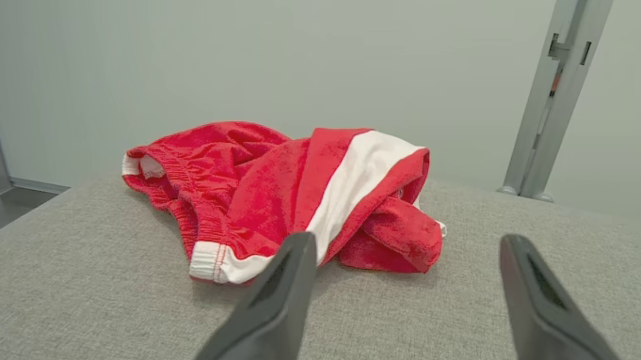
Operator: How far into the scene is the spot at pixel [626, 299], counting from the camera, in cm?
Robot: 30.5 cm, roughly.
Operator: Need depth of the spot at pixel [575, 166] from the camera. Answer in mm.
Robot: 753 mm.
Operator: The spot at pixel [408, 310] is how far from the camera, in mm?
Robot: I'd say 288 mm.
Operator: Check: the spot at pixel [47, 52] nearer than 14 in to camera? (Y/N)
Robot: N
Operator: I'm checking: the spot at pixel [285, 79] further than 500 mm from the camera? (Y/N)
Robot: Y
